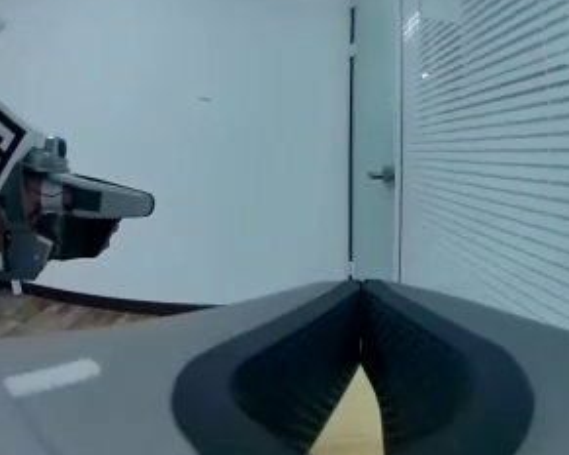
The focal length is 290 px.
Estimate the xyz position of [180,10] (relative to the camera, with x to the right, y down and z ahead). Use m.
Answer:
(-0.746, -1.309, 1.568)

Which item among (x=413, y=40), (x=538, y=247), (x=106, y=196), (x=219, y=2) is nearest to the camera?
(x=106, y=196)

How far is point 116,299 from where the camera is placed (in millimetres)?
2054

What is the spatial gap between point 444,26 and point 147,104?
1.792 meters

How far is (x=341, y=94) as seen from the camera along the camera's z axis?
5.260 feet

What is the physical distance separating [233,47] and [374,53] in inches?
37.23

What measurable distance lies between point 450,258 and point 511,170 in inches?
10.89

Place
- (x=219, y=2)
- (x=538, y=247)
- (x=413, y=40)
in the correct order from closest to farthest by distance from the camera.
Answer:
(x=538, y=247), (x=413, y=40), (x=219, y=2)

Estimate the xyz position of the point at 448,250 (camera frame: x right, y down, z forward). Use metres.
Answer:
(0.362, 0.069, 0.611)

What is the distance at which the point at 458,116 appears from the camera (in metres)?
0.512

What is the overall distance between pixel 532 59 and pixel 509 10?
112 mm

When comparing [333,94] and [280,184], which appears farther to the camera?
[280,184]

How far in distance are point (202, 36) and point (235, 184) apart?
37.46 inches

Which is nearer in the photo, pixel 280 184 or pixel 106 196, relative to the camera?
pixel 106 196

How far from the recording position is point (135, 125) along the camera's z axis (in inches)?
70.55

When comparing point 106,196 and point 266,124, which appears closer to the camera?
point 106,196

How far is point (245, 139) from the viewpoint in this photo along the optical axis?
1745mm

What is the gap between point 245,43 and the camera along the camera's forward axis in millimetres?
1586

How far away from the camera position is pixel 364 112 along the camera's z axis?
4.317 feet

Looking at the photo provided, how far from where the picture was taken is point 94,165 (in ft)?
6.174

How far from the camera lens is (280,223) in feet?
6.112

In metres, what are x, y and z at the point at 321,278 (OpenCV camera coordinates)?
(0.228, 0.328, 1.935)

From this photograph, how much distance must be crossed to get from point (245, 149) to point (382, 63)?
39.59 inches
